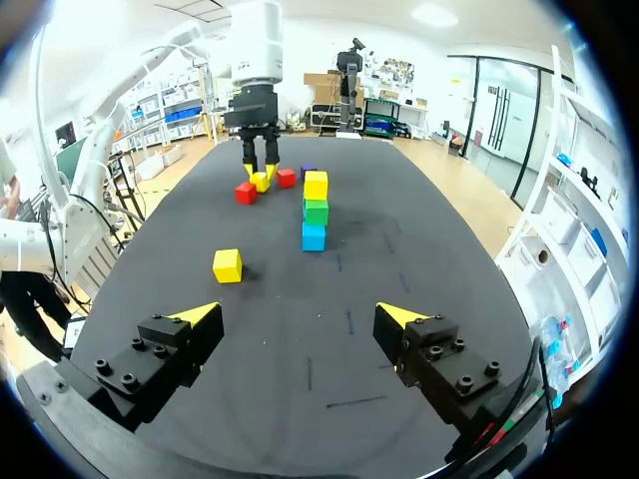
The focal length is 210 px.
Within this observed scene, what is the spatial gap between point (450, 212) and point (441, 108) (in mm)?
4879

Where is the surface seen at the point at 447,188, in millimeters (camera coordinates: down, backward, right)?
(-546, -2110, 1721)

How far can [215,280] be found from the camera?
0.253m

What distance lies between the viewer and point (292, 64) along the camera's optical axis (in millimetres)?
3069

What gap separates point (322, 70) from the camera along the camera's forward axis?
314.4 centimetres

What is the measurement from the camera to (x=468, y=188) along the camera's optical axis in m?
2.178

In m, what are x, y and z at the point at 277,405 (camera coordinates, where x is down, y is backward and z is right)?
(0.158, -0.143, -0.027)

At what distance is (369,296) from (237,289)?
6.39 inches

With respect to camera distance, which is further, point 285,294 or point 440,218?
point 440,218

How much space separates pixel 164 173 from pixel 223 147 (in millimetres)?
2549

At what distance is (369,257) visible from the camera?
287 mm

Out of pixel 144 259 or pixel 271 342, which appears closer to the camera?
pixel 271 342

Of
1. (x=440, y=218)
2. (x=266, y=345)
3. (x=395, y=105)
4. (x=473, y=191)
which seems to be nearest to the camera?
(x=266, y=345)

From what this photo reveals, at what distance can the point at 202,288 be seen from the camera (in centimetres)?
24.3

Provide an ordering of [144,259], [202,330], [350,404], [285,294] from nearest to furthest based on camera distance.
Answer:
[202,330]
[350,404]
[285,294]
[144,259]

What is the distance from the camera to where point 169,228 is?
1.105 ft

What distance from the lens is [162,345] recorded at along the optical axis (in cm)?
5.5

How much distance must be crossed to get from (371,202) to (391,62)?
14.698 feet

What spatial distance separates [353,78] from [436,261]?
246.5 cm

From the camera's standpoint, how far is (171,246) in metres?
0.299

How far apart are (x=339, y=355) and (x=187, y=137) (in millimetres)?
5082

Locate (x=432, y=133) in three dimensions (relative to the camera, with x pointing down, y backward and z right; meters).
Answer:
(-2.285, -3.802, 2.893)

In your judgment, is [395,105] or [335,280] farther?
[395,105]
